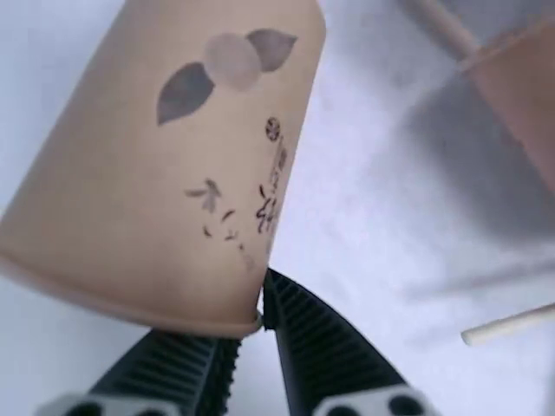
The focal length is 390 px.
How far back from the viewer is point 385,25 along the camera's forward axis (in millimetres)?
136

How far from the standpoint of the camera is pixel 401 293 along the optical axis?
15.7cm

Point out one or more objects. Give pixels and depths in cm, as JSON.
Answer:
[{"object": "printed cup", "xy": [173, 165], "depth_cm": 11.2}]

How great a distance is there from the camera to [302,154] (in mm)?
151

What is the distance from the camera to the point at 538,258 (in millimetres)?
145

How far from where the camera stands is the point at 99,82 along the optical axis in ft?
0.392

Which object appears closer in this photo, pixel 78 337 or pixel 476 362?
pixel 476 362

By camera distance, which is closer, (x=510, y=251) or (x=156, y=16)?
(x=156, y=16)

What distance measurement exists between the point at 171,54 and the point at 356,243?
95mm

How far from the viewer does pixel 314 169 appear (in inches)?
5.96

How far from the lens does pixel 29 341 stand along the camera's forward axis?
7.58 inches

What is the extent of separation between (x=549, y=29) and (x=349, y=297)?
11.3 cm

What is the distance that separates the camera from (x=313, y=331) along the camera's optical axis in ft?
0.397

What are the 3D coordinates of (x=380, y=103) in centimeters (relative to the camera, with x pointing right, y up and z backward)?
(3.7, 3.8, -14.2)

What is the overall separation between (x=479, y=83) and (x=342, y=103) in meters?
0.055

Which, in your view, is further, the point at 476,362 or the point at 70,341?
the point at 70,341

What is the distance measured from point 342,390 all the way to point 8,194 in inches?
6.51

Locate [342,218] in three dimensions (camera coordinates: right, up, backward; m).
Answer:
(0.026, -0.004, -0.154)
